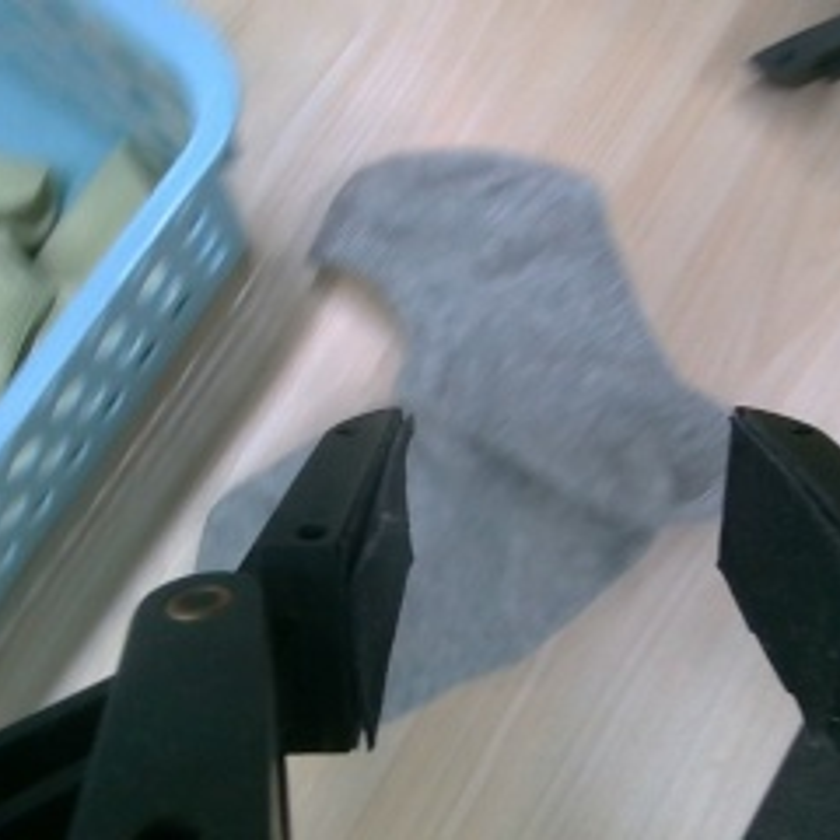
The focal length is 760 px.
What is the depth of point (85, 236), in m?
0.196
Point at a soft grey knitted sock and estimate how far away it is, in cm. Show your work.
Position in the image: (568, 446)
Opposite edges: (492, 156), (564, 620)
Size in pixels = sqrt((564 - 492)^2 + (620 - 156)^2) = 470 px
True size ≈ 14.2 cm
Distance = focal length * true size / size in pixels = 760 * 14.2 / 470 = 23.0 cm
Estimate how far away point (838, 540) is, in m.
0.072
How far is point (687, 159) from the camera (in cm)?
24.3
